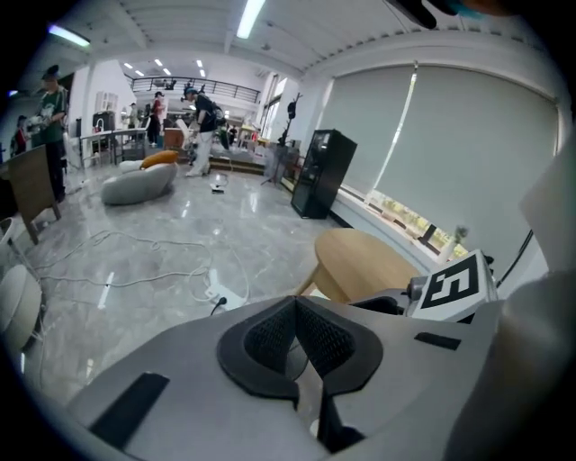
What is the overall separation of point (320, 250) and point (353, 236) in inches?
9.42

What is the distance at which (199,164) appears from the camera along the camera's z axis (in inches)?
70.85

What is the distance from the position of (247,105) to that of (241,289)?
824.1 cm

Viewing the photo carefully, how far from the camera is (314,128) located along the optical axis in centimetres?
239.1

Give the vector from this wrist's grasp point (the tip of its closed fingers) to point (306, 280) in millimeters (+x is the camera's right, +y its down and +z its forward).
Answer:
(52, 161, 448)

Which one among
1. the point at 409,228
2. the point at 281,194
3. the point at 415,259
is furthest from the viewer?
the point at 281,194

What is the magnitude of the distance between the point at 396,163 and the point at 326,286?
1697 millimetres

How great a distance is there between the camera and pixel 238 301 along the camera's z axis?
585 mm

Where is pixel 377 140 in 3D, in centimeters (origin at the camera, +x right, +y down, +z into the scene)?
(110.9, -117.6, 142.2)

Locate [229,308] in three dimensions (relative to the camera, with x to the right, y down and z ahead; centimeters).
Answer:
(-28.8, 35.8, 54.1)

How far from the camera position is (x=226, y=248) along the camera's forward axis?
2.921ft

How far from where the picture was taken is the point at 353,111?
1.650 meters

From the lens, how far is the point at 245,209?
4.709 ft

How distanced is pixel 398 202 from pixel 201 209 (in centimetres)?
208.6

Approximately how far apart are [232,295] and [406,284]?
73.6 cm

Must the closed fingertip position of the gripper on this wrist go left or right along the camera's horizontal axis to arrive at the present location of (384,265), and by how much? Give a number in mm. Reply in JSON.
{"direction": "right", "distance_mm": 334}

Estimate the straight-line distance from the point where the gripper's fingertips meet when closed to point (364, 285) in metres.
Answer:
0.306

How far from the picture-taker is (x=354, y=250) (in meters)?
0.469

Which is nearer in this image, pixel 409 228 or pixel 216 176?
pixel 409 228

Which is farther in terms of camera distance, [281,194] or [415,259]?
[281,194]

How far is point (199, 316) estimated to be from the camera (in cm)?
48.1

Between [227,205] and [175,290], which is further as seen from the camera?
[227,205]

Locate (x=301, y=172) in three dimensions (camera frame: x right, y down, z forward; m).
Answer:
(0.121, -0.726, 1.640)

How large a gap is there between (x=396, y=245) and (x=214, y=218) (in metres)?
1.753

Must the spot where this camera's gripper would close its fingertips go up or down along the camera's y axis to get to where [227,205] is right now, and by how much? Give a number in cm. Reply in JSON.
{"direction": "up", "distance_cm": 31.5}

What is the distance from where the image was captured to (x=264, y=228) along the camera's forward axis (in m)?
1.235

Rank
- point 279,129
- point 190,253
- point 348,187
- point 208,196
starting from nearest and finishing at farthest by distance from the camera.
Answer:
point 190,253 < point 208,196 < point 348,187 < point 279,129
